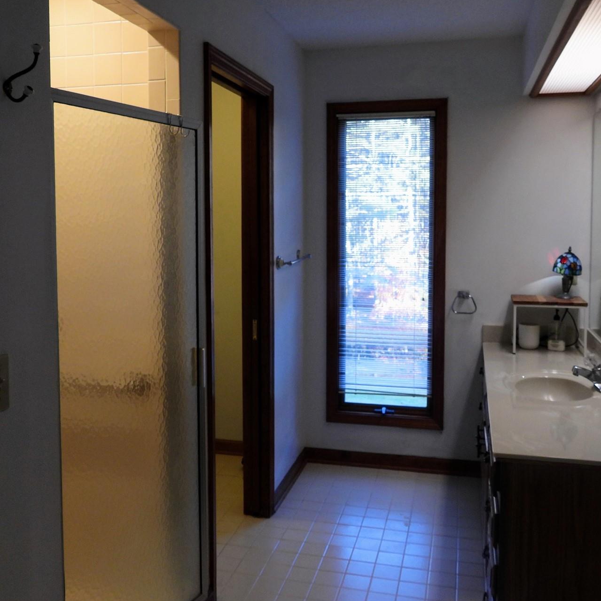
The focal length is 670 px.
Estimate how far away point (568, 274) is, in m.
3.39
